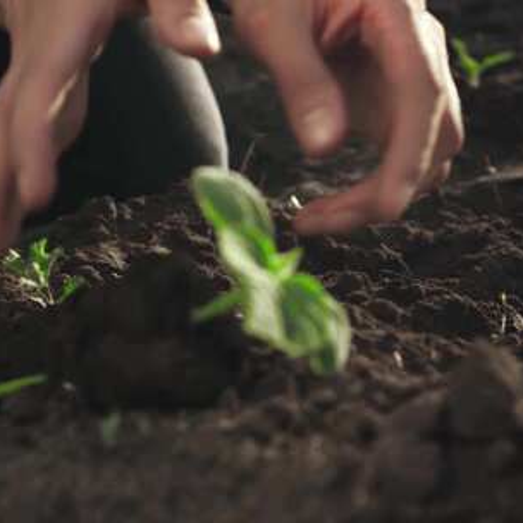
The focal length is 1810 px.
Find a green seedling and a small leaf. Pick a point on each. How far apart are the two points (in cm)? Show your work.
Green seedling: at (267, 277), depth ~ 64.6 cm
Small leaf: at (315, 324), depth ~ 64.5 cm
Offset in the image plane ~ 2.4 cm
Depth offset = 64.6 - 64.5 = 0.1 cm
Straight-line distance = sqrt(offset in the image plane**2 + depth offset**2) = sqrt(2.4**2 + 0.1**2) = 2.4 cm
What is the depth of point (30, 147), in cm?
66.5
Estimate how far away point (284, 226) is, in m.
1.004
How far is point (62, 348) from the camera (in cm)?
71.9
